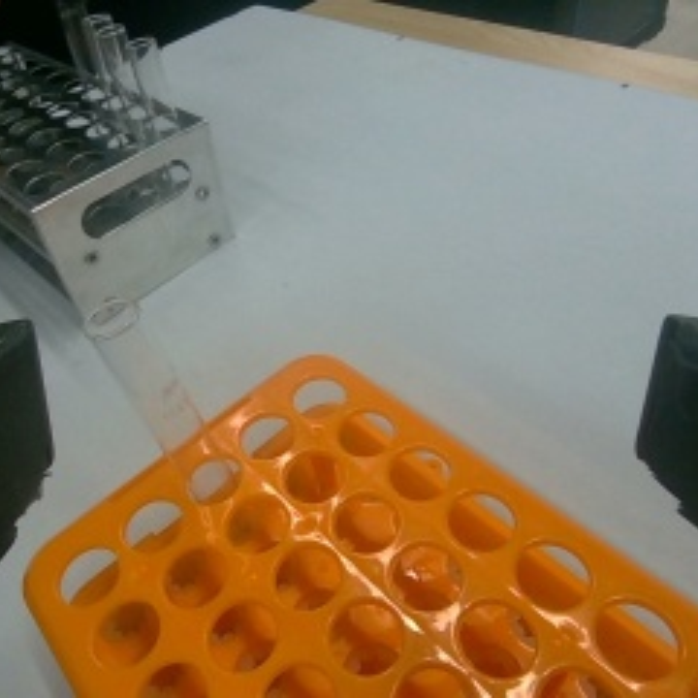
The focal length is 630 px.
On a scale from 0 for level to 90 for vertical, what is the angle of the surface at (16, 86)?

2°

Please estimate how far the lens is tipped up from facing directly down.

44°

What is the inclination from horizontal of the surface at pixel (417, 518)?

2°

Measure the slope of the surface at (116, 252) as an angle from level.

89°

